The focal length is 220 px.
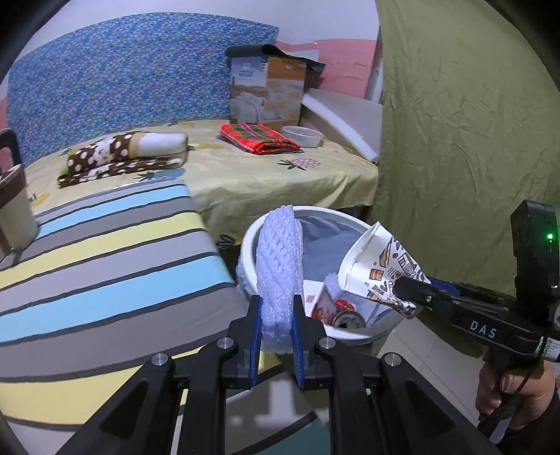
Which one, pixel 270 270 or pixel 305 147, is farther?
pixel 305 147

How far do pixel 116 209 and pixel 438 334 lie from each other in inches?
49.18

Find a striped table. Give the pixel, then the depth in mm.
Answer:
(105, 266), 204 mm

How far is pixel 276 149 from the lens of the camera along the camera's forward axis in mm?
834

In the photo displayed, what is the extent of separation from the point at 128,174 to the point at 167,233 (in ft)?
1.597

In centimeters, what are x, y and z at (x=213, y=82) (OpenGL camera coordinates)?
(-42.3, 107.6, -108.1)

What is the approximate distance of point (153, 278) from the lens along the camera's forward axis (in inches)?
8.26

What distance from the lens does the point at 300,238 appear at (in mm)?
159

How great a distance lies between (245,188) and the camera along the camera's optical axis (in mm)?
594

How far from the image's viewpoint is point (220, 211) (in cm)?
57.5

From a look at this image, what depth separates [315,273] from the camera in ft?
1.302

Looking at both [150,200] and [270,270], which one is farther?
[150,200]

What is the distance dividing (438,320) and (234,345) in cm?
118.4

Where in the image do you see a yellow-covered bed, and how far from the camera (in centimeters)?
(280, 175), 66.7 centimeters

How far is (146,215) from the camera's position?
11.43 inches

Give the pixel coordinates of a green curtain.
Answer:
[472,140]

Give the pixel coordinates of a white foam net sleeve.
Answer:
(279,266)

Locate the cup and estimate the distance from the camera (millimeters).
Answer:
(379, 266), 178 millimeters

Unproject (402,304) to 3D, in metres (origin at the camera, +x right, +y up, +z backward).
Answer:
(0.106, -0.050, -0.158)

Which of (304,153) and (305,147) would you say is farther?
(305,147)

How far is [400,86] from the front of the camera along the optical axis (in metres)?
0.658

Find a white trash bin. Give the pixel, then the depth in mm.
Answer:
(249,257), 253 mm

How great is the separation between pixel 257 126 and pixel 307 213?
0.874 metres
